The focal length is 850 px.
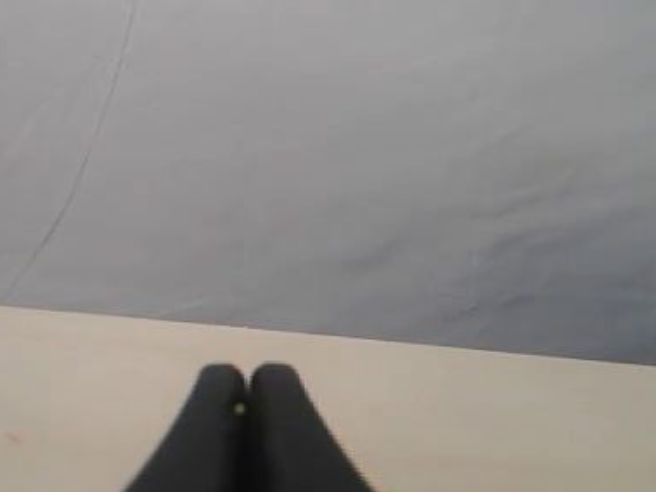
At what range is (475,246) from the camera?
85.7cm

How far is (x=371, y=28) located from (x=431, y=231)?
0.205 metres

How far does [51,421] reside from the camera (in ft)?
1.817

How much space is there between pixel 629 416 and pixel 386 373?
0.199 m

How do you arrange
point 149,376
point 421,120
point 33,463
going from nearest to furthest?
point 33,463
point 149,376
point 421,120

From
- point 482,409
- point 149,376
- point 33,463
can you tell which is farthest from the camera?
point 482,409

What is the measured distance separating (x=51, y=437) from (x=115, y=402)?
0.204ft

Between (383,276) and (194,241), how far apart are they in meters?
0.189

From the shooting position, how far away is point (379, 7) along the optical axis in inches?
30.04

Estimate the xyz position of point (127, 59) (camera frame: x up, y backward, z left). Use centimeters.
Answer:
(16.2, -72.4, 17.5)

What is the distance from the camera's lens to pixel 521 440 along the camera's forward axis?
666 mm

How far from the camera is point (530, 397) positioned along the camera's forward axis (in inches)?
29.12

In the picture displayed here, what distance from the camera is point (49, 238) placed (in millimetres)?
754

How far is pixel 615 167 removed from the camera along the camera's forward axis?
34.08 inches

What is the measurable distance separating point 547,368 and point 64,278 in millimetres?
447

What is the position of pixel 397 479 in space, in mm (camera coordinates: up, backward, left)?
(-153, -581, -44)

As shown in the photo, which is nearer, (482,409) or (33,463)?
(33,463)

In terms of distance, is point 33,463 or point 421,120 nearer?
point 33,463

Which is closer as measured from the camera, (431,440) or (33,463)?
(33,463)

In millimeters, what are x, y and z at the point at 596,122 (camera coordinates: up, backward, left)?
(120, -847, -255)

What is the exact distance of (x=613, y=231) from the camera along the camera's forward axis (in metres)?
0.887

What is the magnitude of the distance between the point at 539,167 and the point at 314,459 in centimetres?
78.9

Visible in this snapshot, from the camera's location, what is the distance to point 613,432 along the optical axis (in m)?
0.710
